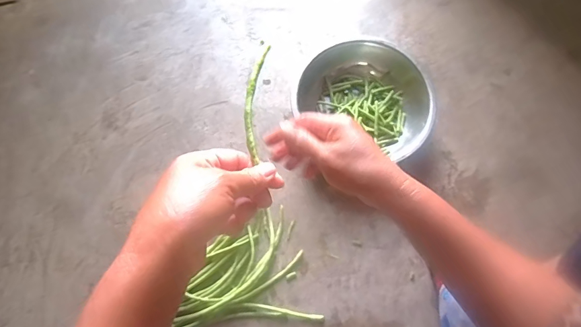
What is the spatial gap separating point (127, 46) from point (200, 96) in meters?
0.208

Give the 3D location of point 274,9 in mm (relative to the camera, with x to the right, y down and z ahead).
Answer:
(-37, -346, 894)

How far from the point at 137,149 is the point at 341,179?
534 millimetres

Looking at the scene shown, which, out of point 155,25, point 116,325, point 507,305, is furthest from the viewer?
point 155,25

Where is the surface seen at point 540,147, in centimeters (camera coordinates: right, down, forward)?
(48.5, -3.1, 77.1)

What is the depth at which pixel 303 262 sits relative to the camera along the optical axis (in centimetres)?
70.3

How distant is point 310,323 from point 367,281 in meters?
0.122

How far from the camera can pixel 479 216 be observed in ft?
2.450

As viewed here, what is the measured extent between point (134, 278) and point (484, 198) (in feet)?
2.272

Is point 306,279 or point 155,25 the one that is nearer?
point 306,279

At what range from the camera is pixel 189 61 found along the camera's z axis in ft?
2.744

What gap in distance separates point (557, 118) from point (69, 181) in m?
0.958

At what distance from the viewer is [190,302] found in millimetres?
661

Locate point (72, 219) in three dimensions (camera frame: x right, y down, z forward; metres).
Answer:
(-0.394, 0.101, 0.717)

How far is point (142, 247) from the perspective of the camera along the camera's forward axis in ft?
0.761

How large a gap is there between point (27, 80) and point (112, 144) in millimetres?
242

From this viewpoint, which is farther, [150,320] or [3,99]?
[3,99]

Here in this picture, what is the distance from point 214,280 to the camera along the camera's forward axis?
0.688 m

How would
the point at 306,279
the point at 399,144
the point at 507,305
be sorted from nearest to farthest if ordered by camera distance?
the point at 507,305, the point at 306,279, the point at 399,144

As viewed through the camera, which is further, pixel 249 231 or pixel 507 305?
pixel 249 231

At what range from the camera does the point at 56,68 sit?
0.832 metres

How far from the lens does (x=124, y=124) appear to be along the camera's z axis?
0.792 m

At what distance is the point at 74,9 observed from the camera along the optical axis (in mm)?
873
